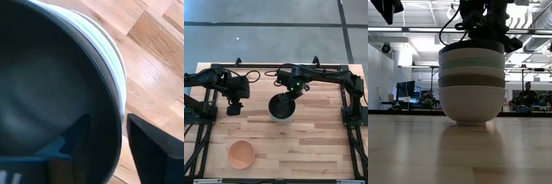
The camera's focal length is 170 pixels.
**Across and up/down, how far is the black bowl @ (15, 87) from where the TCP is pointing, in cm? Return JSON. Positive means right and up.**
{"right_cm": -8.1, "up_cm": 0.7}

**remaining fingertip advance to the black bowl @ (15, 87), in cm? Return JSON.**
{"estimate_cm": 4.4}

